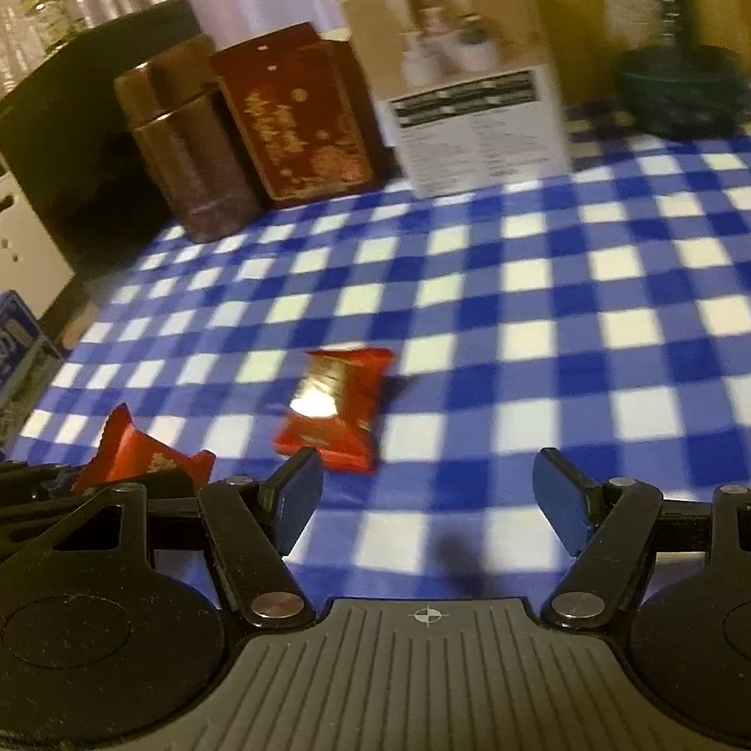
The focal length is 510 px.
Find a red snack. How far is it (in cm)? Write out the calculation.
Location: (334, 403)
Endpoints: (294, 397), (376, 412)
Size in the image = √((376 − 294)² + (412 − 397)²) = 83 px
Physical size ≈ 4.1 cm
Distance = focal length × physical size ÷ size in the image = 510 × 4.1 ÷ 83 = 25.2 cm
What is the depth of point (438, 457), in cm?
22.8
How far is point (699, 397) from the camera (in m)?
0.204
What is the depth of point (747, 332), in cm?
21.9
